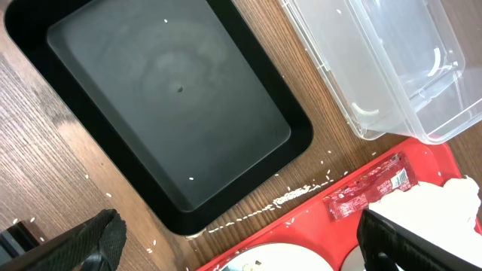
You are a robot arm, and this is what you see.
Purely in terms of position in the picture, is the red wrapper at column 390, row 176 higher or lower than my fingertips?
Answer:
higher
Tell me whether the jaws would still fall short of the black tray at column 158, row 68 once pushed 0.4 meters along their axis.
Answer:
no
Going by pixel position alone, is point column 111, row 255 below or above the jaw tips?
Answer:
below
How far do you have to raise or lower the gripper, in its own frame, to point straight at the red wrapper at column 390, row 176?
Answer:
down by 0.116 meters
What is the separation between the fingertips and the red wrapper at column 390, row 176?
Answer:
0.299 meters
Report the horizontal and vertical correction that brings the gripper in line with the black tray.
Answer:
left by 0.094 meters, up by 0.019 meters
